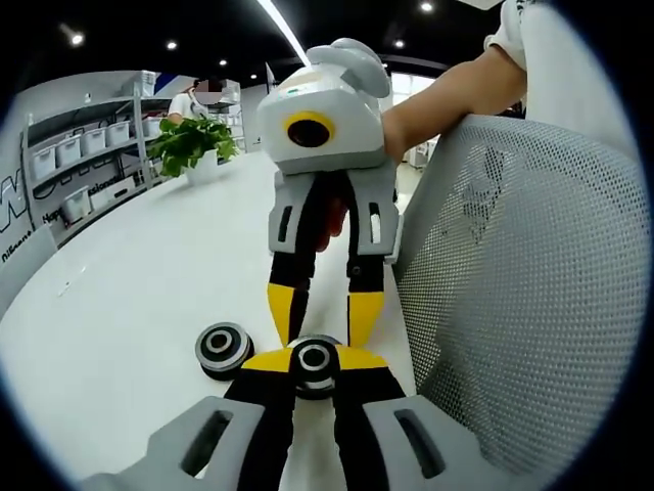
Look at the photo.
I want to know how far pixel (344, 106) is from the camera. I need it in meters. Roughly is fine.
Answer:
Depth: 0.09 m.
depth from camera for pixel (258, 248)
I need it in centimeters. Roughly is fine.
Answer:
Depth: 28 cm.
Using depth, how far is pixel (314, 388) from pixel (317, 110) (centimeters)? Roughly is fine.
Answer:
~15 cm
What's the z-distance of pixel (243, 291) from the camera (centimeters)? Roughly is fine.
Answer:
20 cm, roughly.
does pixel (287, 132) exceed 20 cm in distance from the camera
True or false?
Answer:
false
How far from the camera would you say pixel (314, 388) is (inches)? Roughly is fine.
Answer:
Estimated at 4 in.
